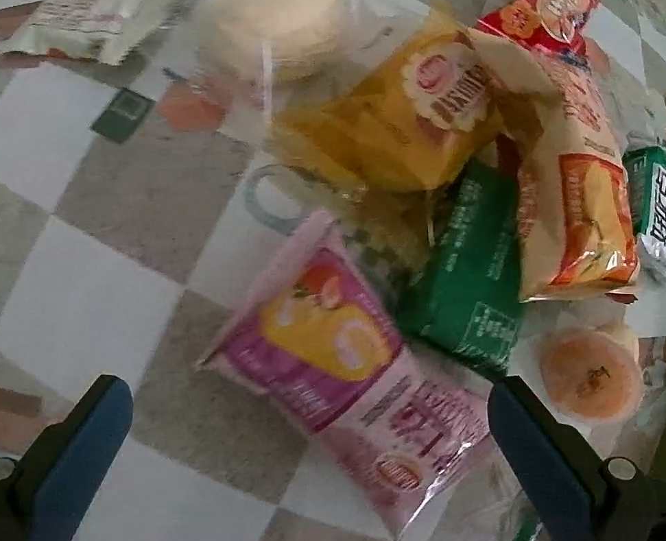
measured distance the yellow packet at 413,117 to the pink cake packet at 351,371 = 3.3 inches
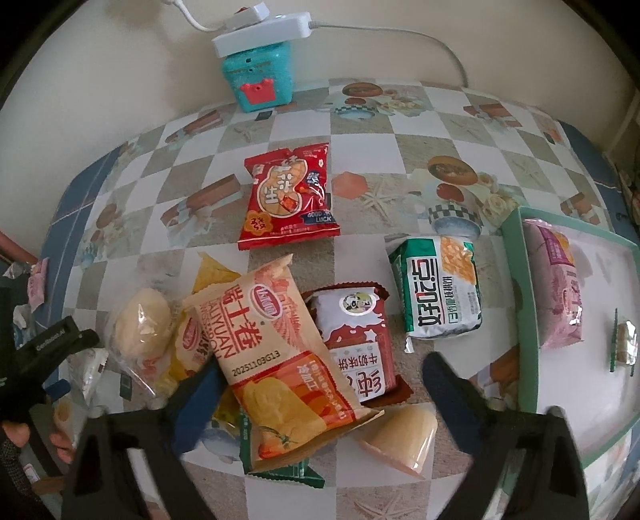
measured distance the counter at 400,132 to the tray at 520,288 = 7.5 inches
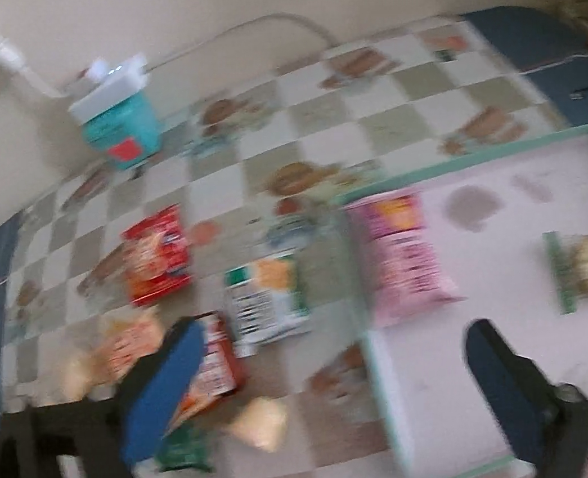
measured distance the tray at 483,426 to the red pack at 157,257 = 11.9 inches
